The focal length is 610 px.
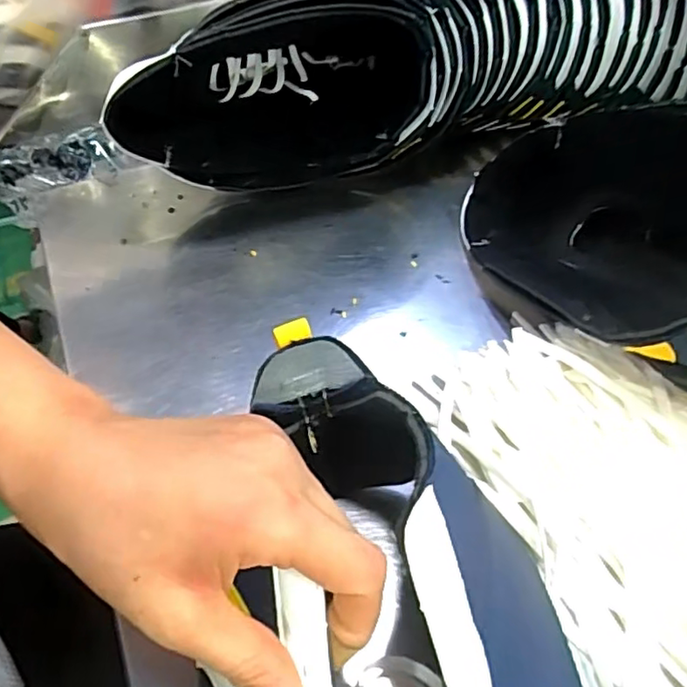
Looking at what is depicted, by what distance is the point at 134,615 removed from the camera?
20.3cm

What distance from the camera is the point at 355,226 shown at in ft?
1.585

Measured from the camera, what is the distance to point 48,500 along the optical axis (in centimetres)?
20.6

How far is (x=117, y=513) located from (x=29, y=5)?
499mm

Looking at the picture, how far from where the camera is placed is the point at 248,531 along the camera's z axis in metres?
0.197

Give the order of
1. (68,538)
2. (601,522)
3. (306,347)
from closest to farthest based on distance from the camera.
(68,538) → (306,347) → (601,522)

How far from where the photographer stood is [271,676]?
0.212 metres

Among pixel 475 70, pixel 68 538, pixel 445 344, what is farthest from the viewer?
pixel 475 70

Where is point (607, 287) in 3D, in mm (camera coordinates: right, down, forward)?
(170, -38, 408)

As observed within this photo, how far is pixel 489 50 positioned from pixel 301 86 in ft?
0.513

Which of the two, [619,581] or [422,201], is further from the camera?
[422,201]

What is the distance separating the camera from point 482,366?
0.379 metres

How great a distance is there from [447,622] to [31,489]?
0.150m

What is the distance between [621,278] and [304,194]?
0.840ft

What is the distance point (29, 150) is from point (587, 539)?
53.2 centimetres

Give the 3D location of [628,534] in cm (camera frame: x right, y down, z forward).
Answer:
(13.3, 8.8, 30.8)

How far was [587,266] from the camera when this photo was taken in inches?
16.49

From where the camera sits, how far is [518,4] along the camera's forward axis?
482mm

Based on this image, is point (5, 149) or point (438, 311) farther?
point (5, 149)

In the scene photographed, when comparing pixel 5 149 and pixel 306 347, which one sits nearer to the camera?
pixel 306 347

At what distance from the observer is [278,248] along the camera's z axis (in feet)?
1.512

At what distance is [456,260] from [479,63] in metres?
0.168

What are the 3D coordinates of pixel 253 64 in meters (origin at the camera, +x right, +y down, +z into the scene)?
(-0.069, -0.214, 0.444)
